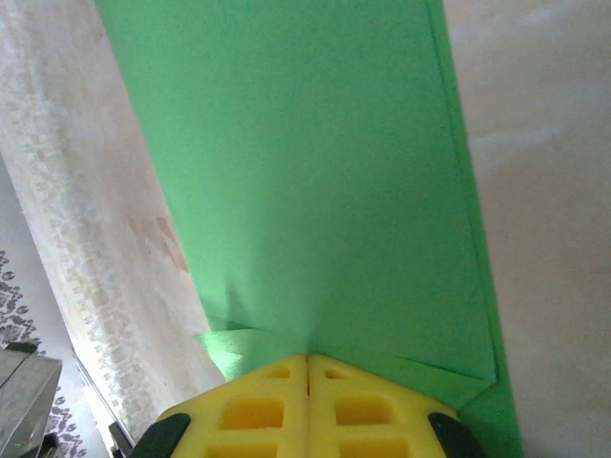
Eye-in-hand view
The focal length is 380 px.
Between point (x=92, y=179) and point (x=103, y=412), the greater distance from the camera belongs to point (x=103, y=412).
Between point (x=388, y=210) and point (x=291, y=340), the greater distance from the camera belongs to point (x=291, y=340).
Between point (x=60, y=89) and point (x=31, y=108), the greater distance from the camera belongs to point (x=31, y=108).
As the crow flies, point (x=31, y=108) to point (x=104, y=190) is 12.8 cm.
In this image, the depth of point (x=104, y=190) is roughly 18.2 cm.
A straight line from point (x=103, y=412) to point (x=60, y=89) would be 49.8 cm long.
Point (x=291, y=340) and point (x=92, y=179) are 15.6 cm apart.
